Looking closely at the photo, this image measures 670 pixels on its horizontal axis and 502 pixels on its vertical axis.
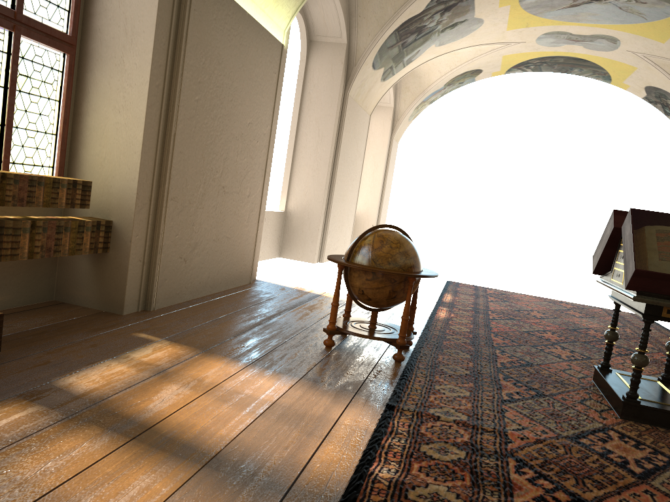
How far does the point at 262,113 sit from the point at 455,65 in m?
12.5

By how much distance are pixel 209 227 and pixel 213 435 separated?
461cm

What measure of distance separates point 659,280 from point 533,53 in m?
16.5

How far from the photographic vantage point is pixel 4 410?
12.1 feet

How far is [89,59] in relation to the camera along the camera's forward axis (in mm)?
6357

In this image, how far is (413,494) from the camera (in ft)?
11.0

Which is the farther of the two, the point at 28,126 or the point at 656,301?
the point at 28,126

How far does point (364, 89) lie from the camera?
1516 centimetres

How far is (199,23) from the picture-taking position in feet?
22.4

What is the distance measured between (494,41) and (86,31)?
14.4m

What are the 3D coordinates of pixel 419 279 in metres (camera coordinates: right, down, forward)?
(0.94, 0.19, 6.47)

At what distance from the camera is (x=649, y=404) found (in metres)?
5.34

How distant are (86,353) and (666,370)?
5952 millimetres

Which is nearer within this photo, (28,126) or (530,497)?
(530,497)

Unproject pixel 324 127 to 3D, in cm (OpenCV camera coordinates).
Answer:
(-26, -321, 1382)

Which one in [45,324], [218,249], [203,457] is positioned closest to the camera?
[203,457]

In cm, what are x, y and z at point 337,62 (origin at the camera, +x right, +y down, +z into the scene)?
(7, -471, 1362)

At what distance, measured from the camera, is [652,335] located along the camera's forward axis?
35.1 feet

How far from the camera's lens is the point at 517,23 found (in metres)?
16.4

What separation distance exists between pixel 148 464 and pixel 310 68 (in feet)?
39.3

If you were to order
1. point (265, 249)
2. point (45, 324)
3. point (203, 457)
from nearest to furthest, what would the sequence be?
point (203, 457) < point (45, 324) < point (265, 249)

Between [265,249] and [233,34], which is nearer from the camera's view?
[233,34]

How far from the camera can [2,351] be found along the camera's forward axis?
15.6ft
